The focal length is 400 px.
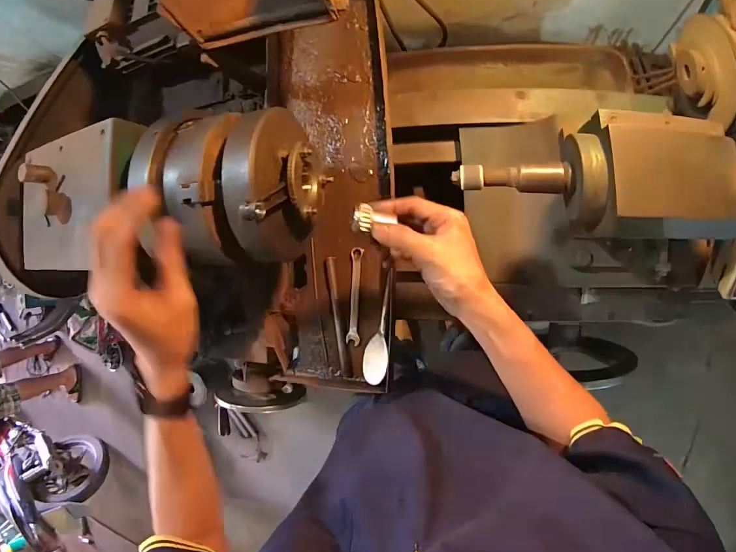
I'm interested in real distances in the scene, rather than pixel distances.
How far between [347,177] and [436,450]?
1.220 ft

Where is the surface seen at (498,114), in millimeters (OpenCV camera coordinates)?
(194, -224, 520)

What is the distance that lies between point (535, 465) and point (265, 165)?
35.5 centimetres

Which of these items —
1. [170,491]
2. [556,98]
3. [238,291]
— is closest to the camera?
[170,491]

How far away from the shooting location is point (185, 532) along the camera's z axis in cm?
30.3

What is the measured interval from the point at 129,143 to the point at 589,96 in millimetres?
569

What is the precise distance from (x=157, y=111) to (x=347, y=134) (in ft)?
1.229

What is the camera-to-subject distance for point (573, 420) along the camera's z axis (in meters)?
0.344

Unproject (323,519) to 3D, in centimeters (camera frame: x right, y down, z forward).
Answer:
(-3.4, 24.6, 35.1)

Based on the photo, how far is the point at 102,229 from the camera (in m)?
0.225

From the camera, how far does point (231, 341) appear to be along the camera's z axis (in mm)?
608

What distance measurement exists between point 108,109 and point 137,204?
20.76 inches

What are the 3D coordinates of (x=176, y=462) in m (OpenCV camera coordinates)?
(-0.163, 0.170, 0.300)

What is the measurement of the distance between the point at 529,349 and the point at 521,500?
137mm

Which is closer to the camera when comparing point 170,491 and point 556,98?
point 170,491

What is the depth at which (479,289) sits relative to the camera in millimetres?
344

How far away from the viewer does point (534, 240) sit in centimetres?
49.7

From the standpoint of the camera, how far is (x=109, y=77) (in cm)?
54.4

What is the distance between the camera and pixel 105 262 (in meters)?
0.225

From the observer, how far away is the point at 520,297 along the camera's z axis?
1.750ft

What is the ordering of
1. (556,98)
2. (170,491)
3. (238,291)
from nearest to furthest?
(170,491), (556,98), (238,291)

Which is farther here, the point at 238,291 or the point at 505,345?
the point at 238,291
